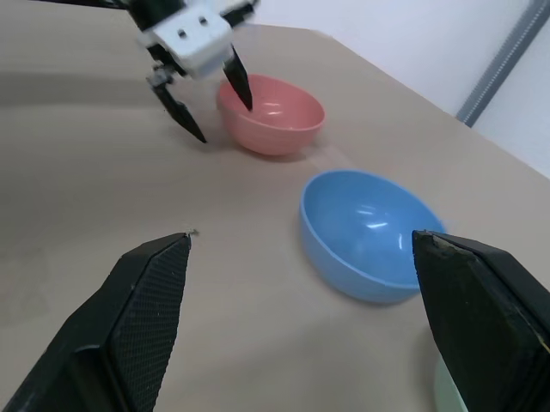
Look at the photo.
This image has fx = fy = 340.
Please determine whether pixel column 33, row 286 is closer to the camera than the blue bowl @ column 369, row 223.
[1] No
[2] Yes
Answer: 2
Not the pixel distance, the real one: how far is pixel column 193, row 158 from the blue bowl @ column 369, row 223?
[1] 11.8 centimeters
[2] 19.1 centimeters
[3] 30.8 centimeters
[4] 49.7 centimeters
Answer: 2
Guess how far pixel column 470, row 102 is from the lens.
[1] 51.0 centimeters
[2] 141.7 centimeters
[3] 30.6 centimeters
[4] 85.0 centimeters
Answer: 4
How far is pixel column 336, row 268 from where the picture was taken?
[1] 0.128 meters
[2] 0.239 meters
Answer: 2
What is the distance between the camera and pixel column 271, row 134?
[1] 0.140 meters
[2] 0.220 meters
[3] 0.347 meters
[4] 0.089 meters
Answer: 3
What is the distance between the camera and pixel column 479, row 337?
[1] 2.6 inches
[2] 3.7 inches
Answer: 1
